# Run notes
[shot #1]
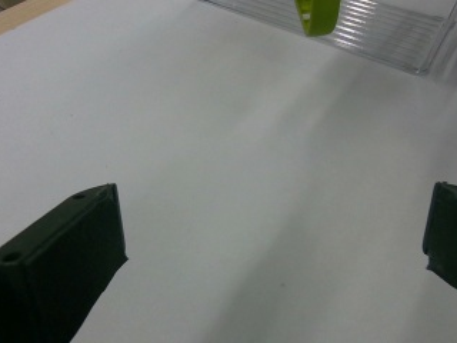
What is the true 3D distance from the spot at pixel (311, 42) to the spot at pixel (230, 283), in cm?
23.4 centimeters
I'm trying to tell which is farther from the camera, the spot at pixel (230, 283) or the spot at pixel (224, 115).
the spot at pixel (224, 115)
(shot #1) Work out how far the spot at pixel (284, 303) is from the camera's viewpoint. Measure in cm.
15.8 centimeters
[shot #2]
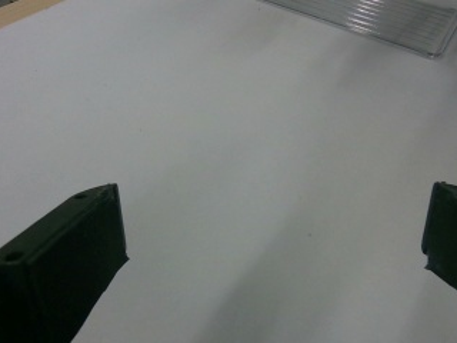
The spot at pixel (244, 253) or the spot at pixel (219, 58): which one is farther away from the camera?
the spot at pixel (219, 58)
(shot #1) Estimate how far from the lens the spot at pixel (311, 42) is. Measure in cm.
29.0 centimeters
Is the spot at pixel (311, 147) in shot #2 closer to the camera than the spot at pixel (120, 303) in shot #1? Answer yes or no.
no
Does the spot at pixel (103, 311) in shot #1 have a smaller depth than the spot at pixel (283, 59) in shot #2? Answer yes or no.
yes
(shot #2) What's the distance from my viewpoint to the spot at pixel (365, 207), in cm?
18.4 centimeters
